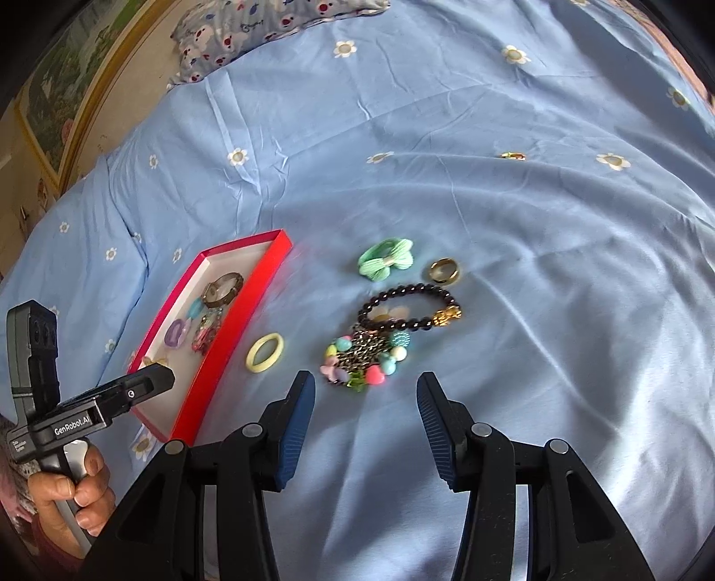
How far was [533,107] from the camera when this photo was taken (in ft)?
0.92

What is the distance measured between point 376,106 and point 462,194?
0.32m

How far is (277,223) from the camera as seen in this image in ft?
1.34

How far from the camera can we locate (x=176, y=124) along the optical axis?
45.0cm

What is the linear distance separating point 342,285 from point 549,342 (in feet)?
0.57

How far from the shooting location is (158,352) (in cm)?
33.5

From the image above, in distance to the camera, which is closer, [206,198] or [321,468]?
[321,468]

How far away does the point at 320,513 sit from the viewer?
114 mm

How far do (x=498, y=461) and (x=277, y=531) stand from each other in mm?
136

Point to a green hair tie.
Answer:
(385,259)

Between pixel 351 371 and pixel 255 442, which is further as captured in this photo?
pixel 351 371

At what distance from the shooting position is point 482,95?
0.32 metres

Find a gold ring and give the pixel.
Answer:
(443,271)

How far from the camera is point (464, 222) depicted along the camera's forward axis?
0.717 feet

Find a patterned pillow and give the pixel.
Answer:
(267, 27)

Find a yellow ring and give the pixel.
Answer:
(264,351)

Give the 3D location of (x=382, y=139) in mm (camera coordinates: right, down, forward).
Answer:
(32, -282, 401)

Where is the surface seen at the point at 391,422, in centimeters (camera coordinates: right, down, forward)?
(1.5, 6.3, 14.1)

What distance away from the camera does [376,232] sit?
272 mm

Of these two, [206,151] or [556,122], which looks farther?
[206,151]

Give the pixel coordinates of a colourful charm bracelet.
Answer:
(364,359)

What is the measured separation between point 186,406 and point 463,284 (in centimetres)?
25.7

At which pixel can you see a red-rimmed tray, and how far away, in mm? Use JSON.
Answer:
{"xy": [250, 313], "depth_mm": 280}
